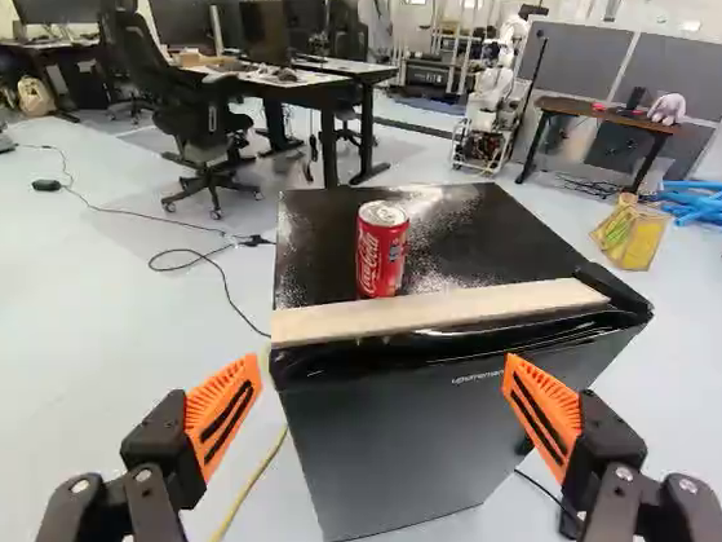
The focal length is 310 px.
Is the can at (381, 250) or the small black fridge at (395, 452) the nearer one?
the can
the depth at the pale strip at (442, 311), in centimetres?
37.1 cm
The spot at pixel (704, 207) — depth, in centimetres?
227.4 cm
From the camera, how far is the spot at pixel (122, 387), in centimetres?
112.9 cm
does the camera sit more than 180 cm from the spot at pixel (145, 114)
yes
